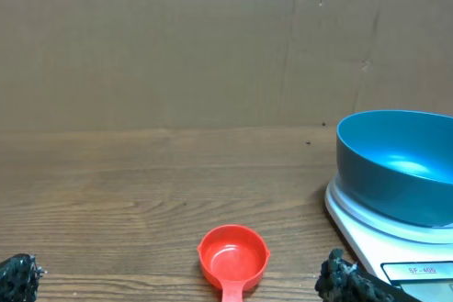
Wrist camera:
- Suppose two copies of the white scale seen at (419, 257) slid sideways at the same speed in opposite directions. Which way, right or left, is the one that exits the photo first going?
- right
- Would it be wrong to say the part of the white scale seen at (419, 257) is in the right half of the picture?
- no
